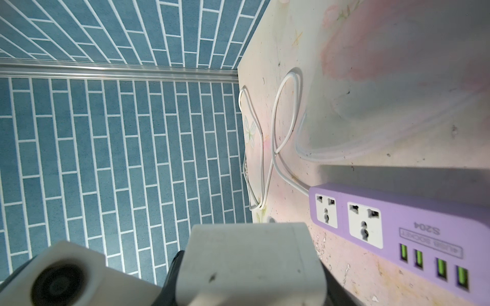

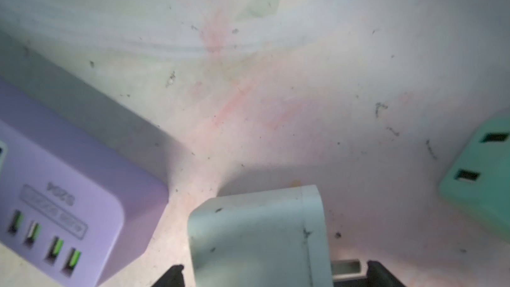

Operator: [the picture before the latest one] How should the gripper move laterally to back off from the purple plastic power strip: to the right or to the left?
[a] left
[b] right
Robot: a
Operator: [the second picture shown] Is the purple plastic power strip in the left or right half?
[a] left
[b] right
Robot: a
